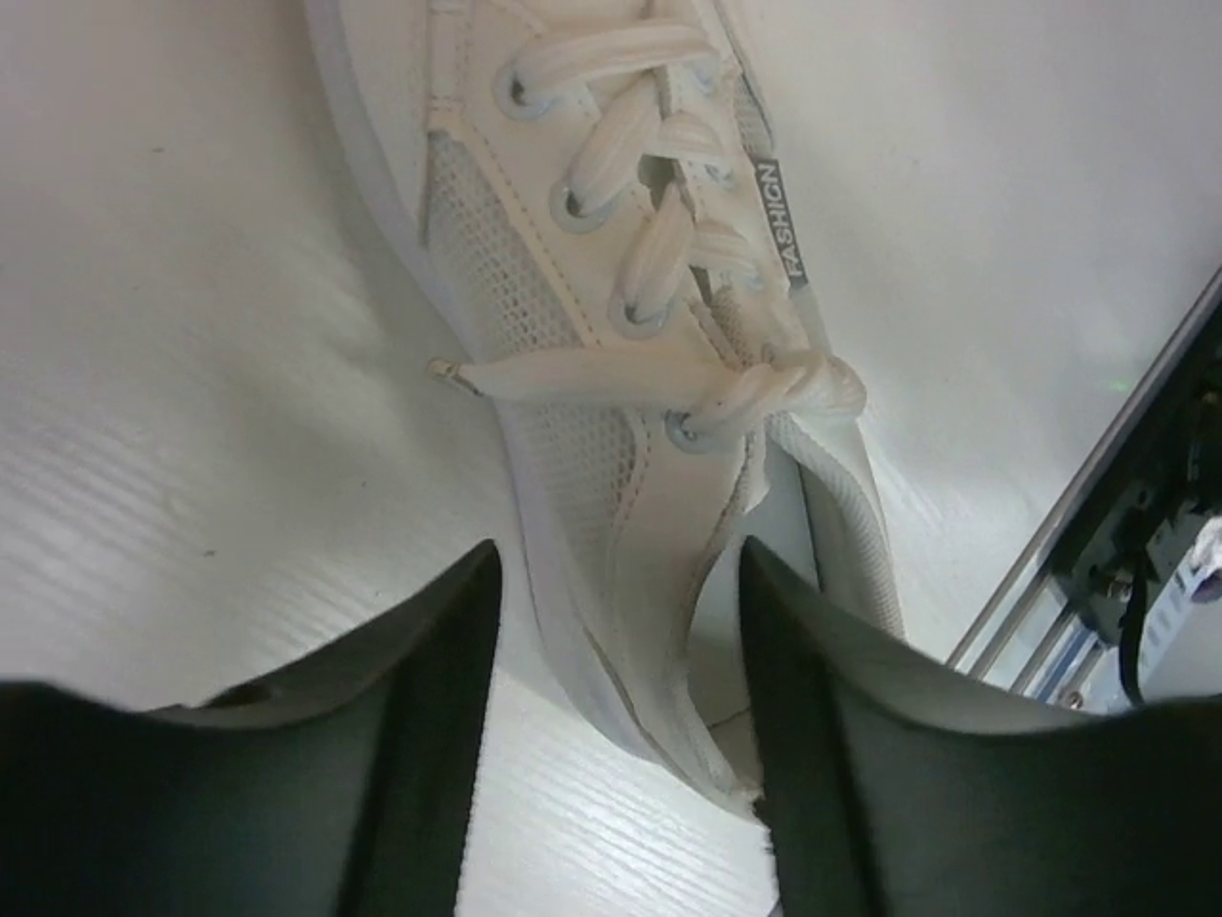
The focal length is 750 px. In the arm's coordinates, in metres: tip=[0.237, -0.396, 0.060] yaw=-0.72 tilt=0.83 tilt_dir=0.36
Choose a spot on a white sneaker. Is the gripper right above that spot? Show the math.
White sneaker: pixel (562, 157)
Spot straight below the gripper: (613, 555)
Offset right in the picture ≈ -0.016 m
Offset up in the picture ≈ 0.071 m
Picture right, in the arm's axes = (cos(yaw), sin(yaw)) = (cos(-0.72), sin(-0.72)) = (0.752, -0.659)
Picture up, in the arm's axes = (-sin(yaw), cos(yaw)) = (0.659, 0.752)
Move = offset right × picture right + offset up × picture up = -0.016 × (0.752, -0.659) + 0.071 × (0.659, 0.752) = (0.035, 0.064) m
New position = tip + move = (0.237, -0.396) + (0.035, 0.064) = (0.272, -0.332) m
Length of the move = √(0.035² + 0.064²) = 0.073 m
Lined up (within 0.02 m)? 0.073 ≥ 0.02, so no
